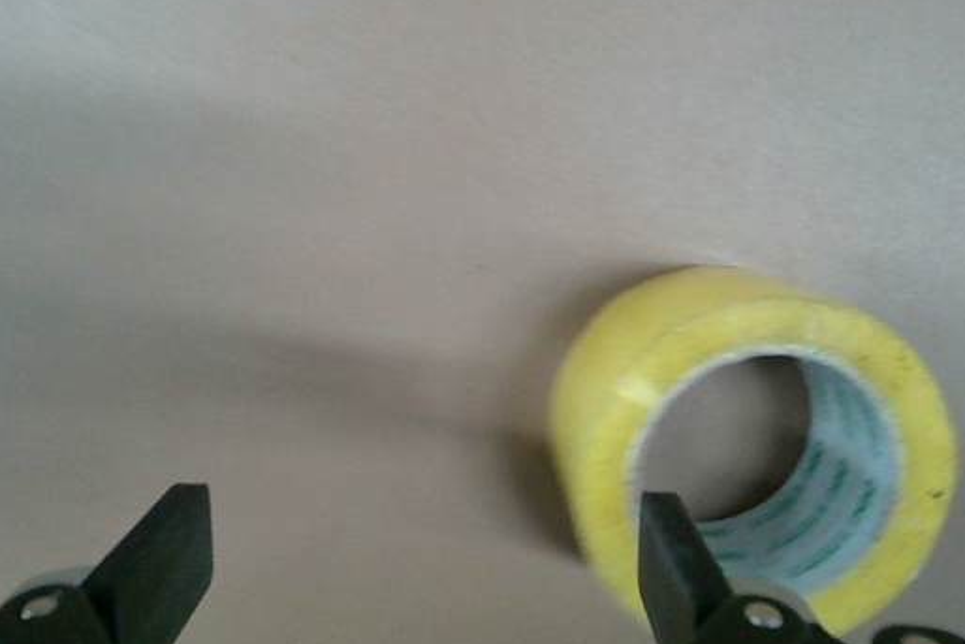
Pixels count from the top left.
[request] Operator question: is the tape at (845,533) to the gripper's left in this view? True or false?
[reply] false
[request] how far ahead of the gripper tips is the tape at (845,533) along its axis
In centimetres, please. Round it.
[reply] 5 cm or so.
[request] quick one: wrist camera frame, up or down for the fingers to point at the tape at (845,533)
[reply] I'd say down.
